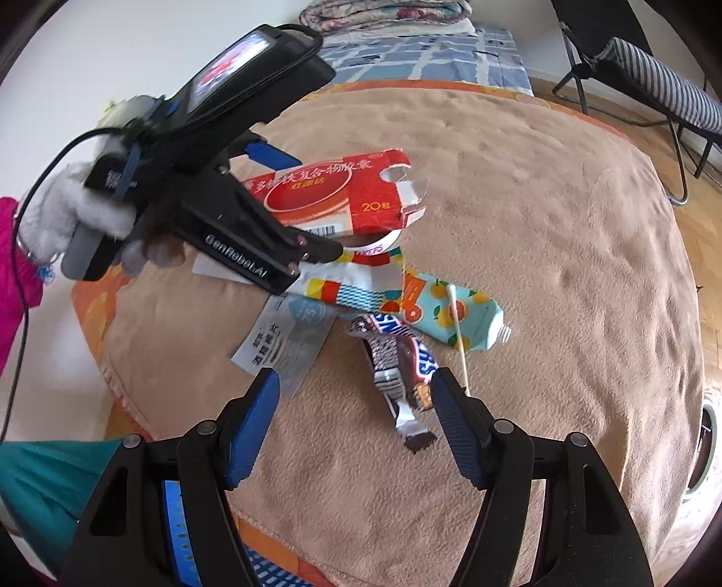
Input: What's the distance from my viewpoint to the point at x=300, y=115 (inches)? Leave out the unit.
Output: 13.6
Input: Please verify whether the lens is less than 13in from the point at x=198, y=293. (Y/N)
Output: Y.
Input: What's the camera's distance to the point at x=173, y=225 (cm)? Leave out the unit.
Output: 10.4
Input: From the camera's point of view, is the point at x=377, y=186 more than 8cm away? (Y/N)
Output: Y.
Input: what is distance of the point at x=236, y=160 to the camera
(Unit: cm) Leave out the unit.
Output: 33.6
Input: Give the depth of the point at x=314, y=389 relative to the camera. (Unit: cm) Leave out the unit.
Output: 16.6
